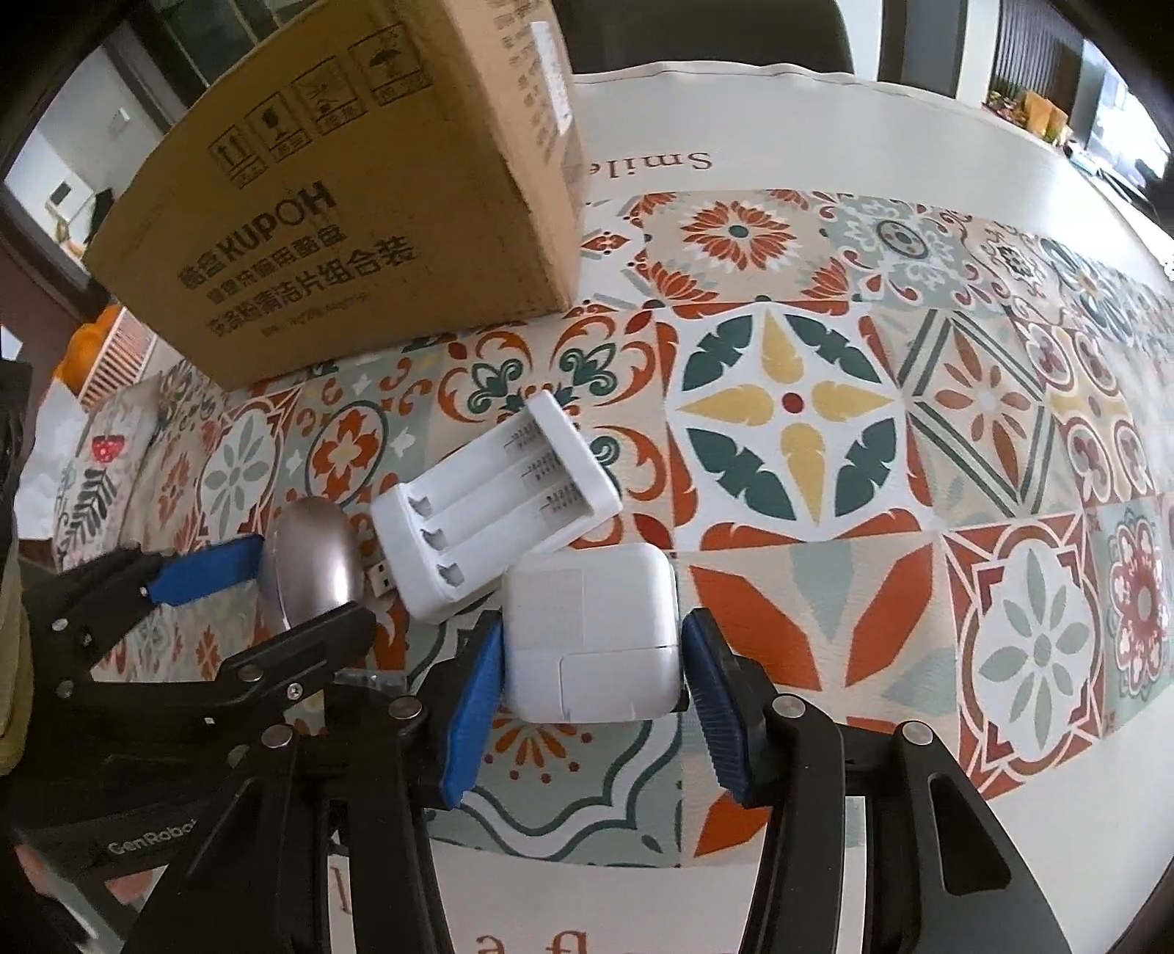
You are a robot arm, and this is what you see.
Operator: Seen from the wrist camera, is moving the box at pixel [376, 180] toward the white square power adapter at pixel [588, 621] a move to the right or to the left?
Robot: right
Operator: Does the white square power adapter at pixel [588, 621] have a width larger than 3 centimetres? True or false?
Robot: true
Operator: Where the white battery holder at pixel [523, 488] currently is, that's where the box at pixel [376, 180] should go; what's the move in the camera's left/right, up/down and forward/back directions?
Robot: right: 4 centimetres, down: 9 centimetres and forward: 4 centimetres
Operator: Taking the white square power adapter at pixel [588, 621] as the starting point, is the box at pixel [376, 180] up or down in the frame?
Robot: up
